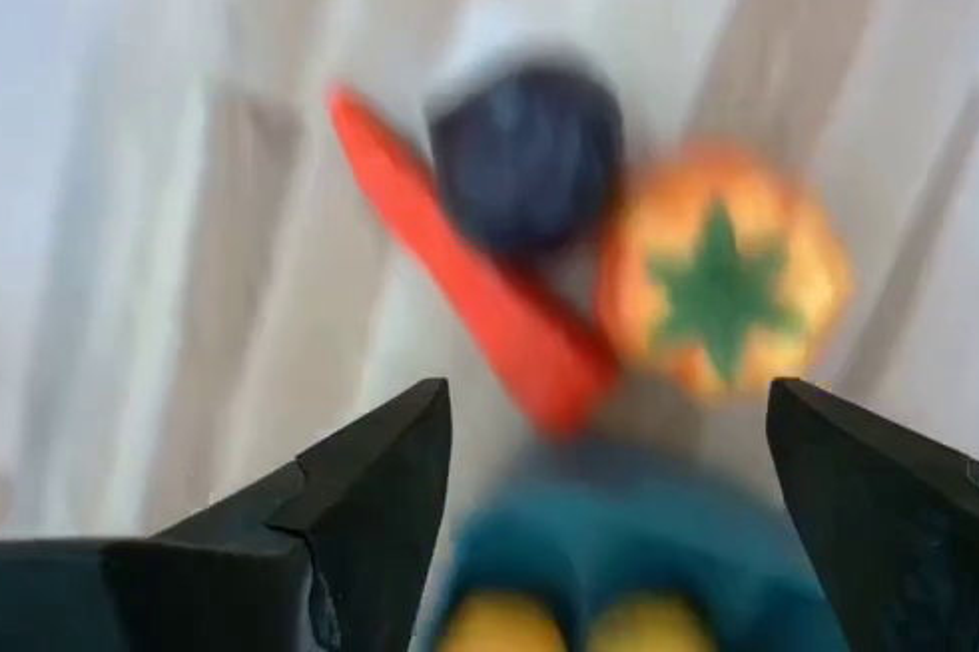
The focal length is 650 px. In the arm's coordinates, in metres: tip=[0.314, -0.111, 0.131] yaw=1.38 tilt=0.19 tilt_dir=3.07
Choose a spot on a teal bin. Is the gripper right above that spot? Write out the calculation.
Teal bin: pixel (609, 525)
Going straight down, the gripper lands at: (590, 311)
Error right in the image: about 0.010 m
Error up in the image: about -0.098 m
Image right, in the arm's axes = (cos(yaw), sin(yaw)) = (cos(1.38), sin(1.38)) = (0.190, 0.982)
Image up, in the arm's axes = (-sin(yaw), cos(yaw)) = (-0.982, 0.190)
Move = error right * image right + error up * image up = 0.010 * (0.190, 0.982) + (-0.098) * (-0.982, 0.190) = (0.098, -0.009) m
New position = tip + move = (0.314, -0.111) + (0.098, -0.009) = (0.412, -0.120) m
Distance to move = sqrt(0.098^2 + (-0.009)^2) = 0.098 m
Lined up (within 0.02 m)? 0.098 >= 0.02, so no
